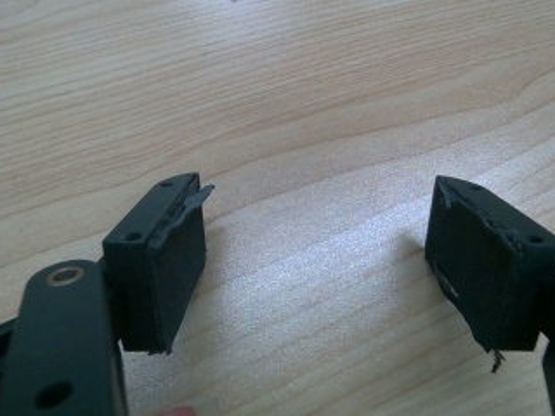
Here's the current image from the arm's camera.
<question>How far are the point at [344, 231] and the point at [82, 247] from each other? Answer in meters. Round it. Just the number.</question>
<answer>0.07</answer>
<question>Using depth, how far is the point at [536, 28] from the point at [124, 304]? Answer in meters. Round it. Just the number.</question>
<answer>0.18</answer>
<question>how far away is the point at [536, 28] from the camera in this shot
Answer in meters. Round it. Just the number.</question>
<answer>0.15</answer>
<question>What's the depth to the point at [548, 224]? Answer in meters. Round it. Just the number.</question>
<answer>0.11</answer>
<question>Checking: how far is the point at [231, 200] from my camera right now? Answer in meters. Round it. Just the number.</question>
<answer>0.11</answer>
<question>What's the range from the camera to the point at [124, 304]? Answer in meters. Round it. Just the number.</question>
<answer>0.07</answer>
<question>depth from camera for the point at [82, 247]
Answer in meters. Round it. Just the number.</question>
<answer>0.11</answer>
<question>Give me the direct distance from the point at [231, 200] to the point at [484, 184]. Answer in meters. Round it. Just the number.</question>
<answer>0.08</answer>
